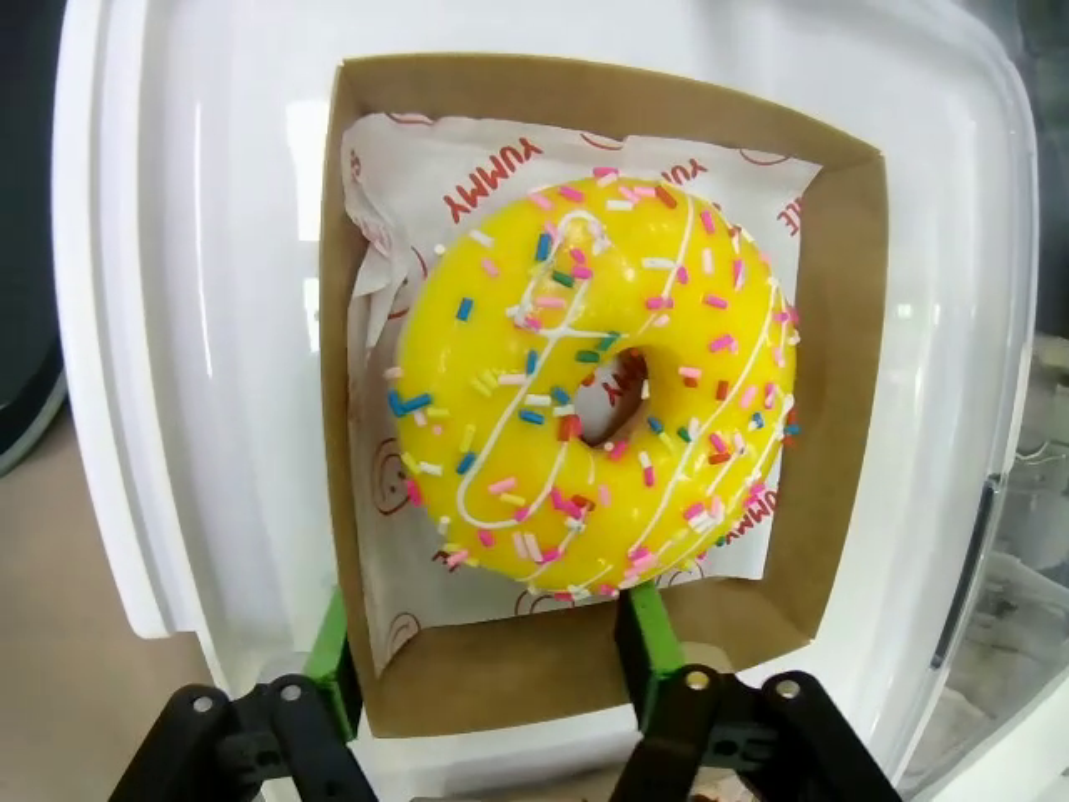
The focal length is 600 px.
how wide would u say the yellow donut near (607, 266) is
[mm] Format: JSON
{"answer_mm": 89}
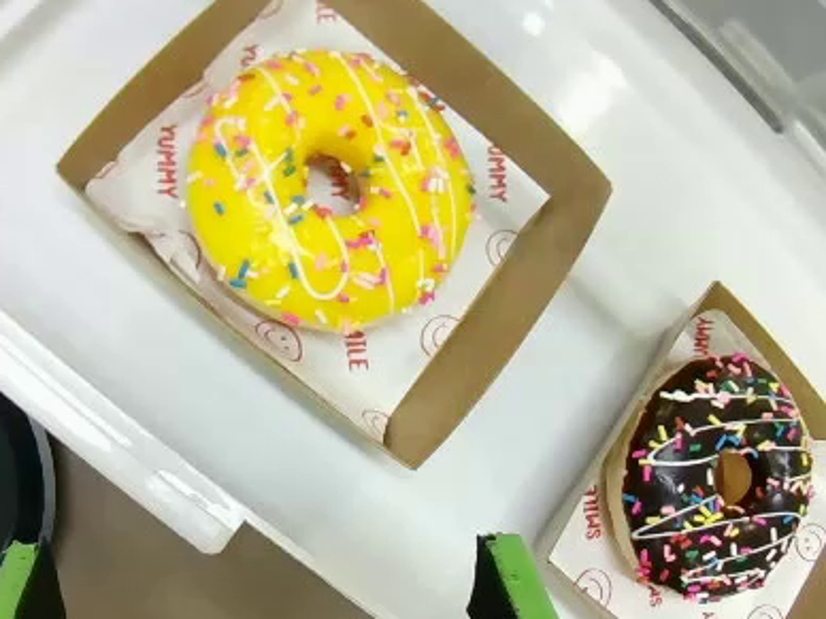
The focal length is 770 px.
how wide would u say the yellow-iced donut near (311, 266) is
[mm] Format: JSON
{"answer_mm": 87}
